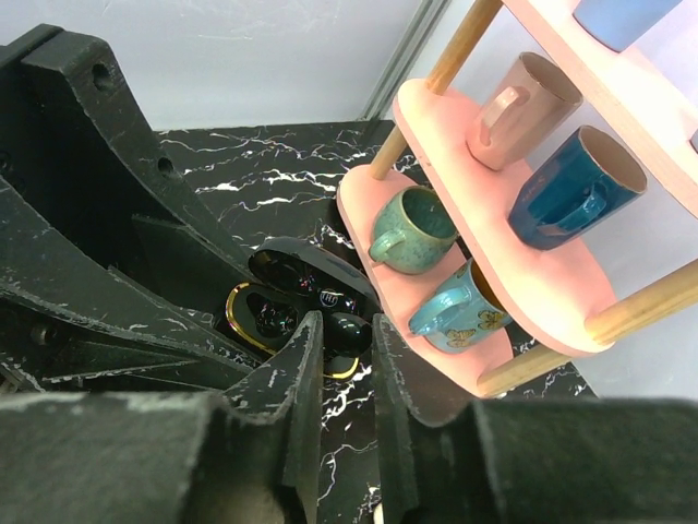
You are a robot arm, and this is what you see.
deeper object, pixel 274,250 vs pixel 678,252 = pixel 678,252
pixel 542,241 observed depth = 437 millimetres
farther target (pixel 169,269, pixel 133,149) = pixel 169,269
nearest to cam (pixel 377,342|pixel 214,350) = pixel 377,342
